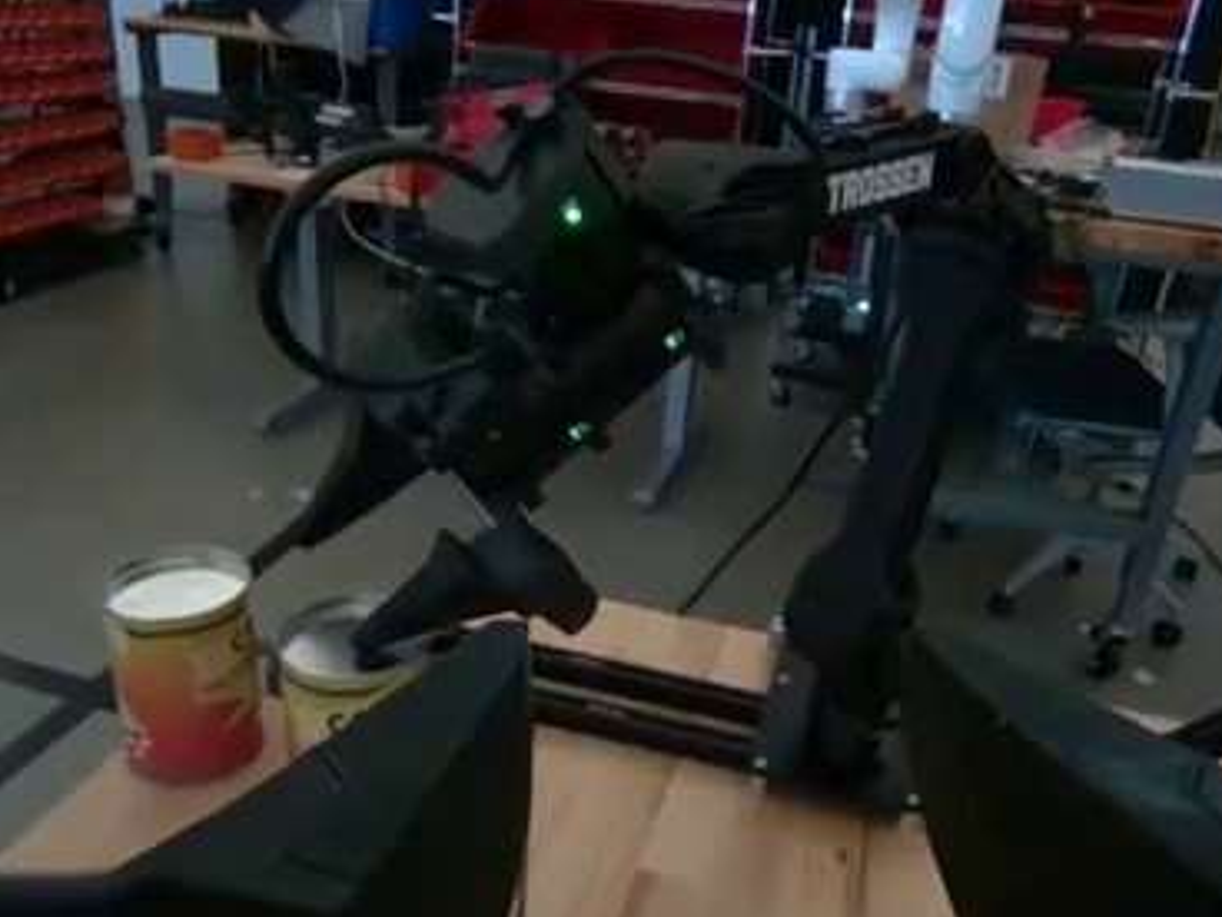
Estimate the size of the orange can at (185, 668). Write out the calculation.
True size ~ 11.3 cm
Edge pixels: (172, 549), (199, 780)
Size in the image = sqrt((199 - 172)**2 + (780 - 549)**2) = 233 px
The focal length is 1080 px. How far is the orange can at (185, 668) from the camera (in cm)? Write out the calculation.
Distance = focal length * true size / size in the image = 1080 * 11.3 / 233 = 52.4 cm
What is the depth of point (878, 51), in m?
2.092
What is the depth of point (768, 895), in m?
0.690
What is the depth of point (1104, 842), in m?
0.071
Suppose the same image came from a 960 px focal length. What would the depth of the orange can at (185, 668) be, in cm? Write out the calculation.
Distance = focal length * true size / size in the image = 960 * 11.3 / 233 = 46.6 cm
